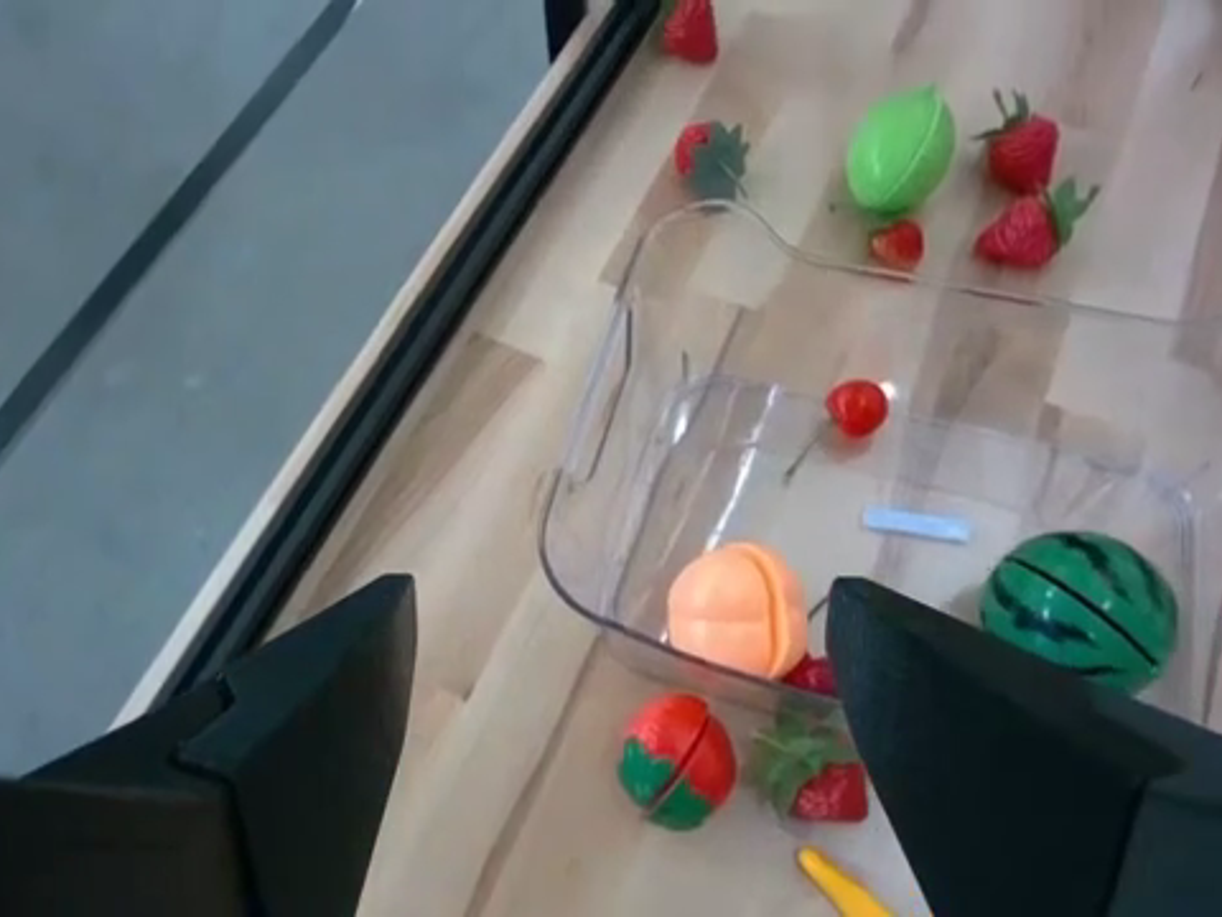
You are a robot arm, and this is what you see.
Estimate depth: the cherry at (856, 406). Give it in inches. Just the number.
14.4
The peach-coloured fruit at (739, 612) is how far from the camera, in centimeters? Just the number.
30.4
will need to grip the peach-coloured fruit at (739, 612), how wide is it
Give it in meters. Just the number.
0.050
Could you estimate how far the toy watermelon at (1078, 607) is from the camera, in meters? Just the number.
0.281
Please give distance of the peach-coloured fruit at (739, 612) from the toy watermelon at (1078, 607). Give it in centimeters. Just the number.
11.4
